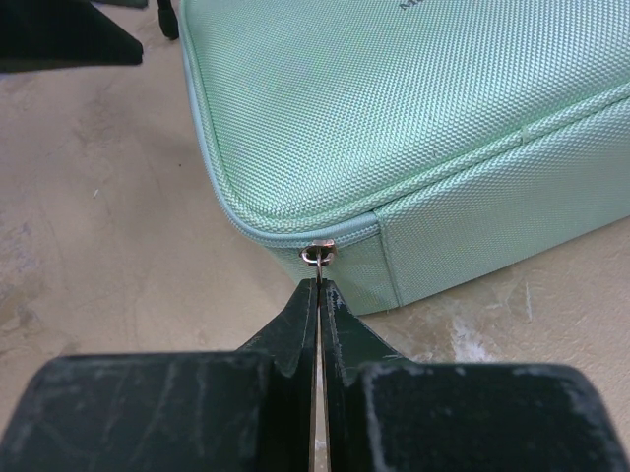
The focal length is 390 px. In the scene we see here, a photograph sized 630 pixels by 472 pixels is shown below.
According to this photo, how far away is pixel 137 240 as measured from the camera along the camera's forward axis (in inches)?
10.81

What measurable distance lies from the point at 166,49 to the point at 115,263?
0.237 m

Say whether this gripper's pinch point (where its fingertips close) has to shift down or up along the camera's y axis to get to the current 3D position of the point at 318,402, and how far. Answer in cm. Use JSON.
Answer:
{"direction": "down", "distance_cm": 2.4}

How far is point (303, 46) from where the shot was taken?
0.169m

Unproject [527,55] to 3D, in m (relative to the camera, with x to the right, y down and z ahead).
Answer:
(0.069, -0.064, 0.130)

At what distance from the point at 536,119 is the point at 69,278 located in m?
0.300

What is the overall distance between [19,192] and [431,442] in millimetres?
419

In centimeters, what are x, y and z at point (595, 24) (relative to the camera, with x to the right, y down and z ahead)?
(9.1, -7.3, 12.8)

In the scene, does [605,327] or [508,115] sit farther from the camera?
[605,327]

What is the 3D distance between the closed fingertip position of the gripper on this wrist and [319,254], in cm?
2.0

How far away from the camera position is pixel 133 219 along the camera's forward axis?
285mm

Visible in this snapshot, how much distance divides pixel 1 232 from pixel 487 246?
1.219 ft

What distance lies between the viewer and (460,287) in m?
0.200

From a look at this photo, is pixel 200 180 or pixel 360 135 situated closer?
pixel 360 135

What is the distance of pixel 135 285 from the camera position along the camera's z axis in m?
0.256

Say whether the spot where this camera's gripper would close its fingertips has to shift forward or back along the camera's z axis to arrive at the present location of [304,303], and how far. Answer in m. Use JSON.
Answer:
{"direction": "back", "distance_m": 0.035}

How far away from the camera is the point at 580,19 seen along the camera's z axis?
0.130m

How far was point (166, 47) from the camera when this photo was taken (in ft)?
1.265

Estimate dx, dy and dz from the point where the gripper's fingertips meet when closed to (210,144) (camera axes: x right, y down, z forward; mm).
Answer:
(-44, -57, 6)

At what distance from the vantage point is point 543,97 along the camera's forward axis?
0.415 ft

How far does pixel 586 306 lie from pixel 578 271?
0.018 meters

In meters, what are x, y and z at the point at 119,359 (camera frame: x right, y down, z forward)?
(-0.018, 0.010, 0.034)

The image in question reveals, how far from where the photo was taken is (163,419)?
3.1cm

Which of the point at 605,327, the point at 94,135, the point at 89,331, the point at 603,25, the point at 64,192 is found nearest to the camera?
the point at 603,25

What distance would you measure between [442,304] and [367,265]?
65 mm

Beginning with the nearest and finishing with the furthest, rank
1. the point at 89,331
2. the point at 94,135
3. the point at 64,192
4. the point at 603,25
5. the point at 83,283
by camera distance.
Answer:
the point at 603,25
the point at 89,331
the point at 83,283
the point at 64,192
the point at 94,135

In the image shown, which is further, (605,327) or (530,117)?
(605,327)
